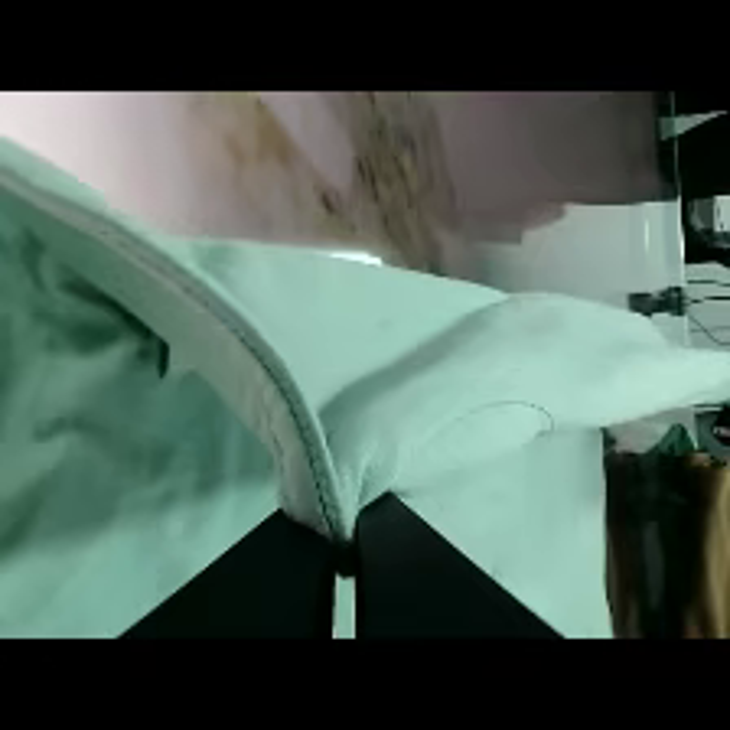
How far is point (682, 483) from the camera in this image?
0.934m

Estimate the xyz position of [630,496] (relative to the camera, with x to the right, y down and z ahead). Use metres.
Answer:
(0.316, 0.130, 0.851)

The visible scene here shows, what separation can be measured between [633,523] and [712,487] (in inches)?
4.81

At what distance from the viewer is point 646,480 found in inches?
35.36

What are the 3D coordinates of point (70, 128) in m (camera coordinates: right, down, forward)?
(-0.094, -0.086, 0.271)

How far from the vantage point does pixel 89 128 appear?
0.278 m

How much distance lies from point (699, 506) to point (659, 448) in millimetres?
79

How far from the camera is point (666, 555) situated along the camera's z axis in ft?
3.094

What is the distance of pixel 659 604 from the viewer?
3.064 ft

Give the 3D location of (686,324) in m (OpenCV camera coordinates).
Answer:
(0.470, -0.073, 1.064)

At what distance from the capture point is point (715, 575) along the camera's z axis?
0.926 m

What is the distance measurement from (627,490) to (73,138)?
2.392 ft

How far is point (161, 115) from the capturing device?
12.08 inches

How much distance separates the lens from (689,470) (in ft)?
3.051

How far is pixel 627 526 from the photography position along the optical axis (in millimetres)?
844
